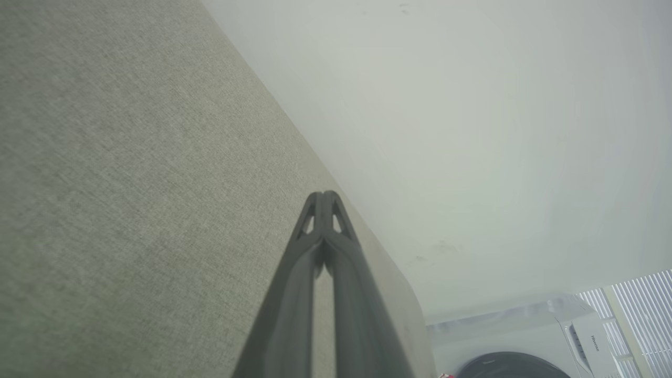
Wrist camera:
larger camera distance pixel (457, 225) or pixel (234, 343): pixel (457, 225)
larger camera distance pixel (537, 197) or the white washing machine at (504, 335): white washing machine at (504, 335)
larger camera distance pixel (107, 362) or pixel (165, 107): pixel (165, 107)
larger camera distance pixel (532, 208) or pixel (414, 335): pixel (532, 208)
straight-line distance the white washing machine at (504, 335) to pixel (414, 335) (inches): 33.7
